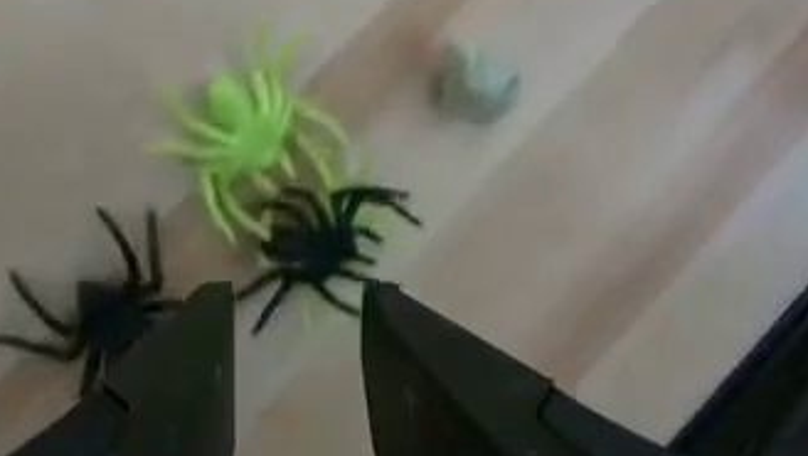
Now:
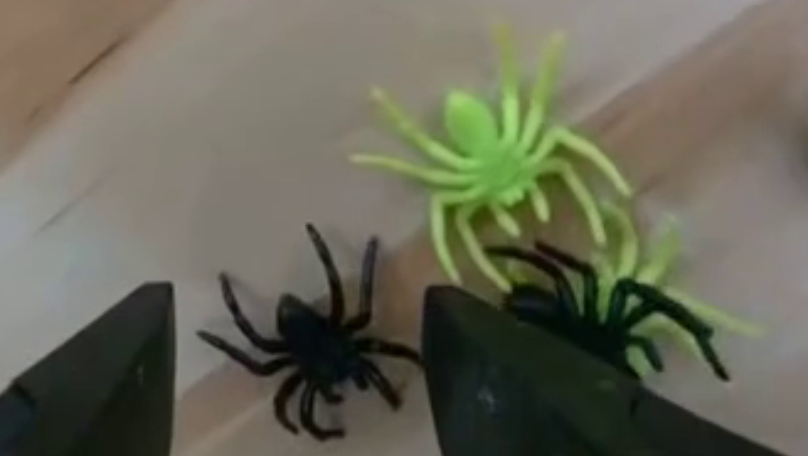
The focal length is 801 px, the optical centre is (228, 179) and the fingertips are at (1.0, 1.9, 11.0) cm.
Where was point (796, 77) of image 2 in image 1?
[429, 39]
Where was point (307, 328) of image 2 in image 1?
[102, 305]
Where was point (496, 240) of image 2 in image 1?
[254, 197]
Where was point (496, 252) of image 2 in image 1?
[254, 207]
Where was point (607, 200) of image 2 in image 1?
[322, 146]
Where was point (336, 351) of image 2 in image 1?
[128, 319]
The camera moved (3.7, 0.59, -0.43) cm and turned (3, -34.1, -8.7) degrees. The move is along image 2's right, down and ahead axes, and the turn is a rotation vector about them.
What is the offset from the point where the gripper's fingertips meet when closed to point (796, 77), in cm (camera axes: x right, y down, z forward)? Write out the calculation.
Match in image 1: (429, 39)
Lens distortion: small
Corrected for the turn = (429, 39) rotated by (-3, 34.1, 8.7) degrees = (1146, 123)
Parallax in x = 1146 − 796 = 350 px
Pixels from centre = 1146 − 228 = 918 px
Depth = (focal length × move right − pixels from centre × move ahead) / parallax = (801 × 3.7 − 918 × (-0.43)) / 350 = (2963.7 − (-394.74)) / 350 = 3358.44 / 350 = 9.6 cm
Right of the camera = (x − centre x) × depth / focal length = (796 − 228) × 9.6 / 801 = 6.8 cm
Down from the camera = (y − centre y) × depth / focal length = (77 − 179) × 9.6 / 801 = -1.2 cm
Offset = (right, down, depth) − fingertips = (6.8, -1.2, 9.6) − (1.0, 1.9, 11.0) = (5.8, -3.1, -1.4) cm
Between the fingers? no
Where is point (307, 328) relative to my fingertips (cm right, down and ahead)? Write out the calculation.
Match in image 1: (102, 305)
Lens distortion: small
Corrected for the turn = (102, 305) rotated by (-3, 34.1, 8.7) degrees = (579, 379)
Parallax in x = 579 − 307 = 272 px
Pixels from centre = 579 − 228 = 351 px
Depth = (focal length × move right − pixels from centre × move ahead) / parallax = (801 × 3.7 − 351 × (-0.43)) / 272 = (2963.7 − (-150.93)) / 272 = 3114.63 / 272 = 11.5 cm
Right of the camera = (x − centre x) × depth / focal length = (307 − 228) × 11.5 / 801 = 1.1 cm
Down from the camera = (y − centre y) × depth / focal length = (328 − 179) × 11.5 / 801 = 2.1 cm
Offset = (right, down, depth) − fingertips = (1.1, 2.1, 11.5) − (1.0, 1.9, 11.0) = (0.1, 0.2, 0.5) cm
Between the fingers? yes
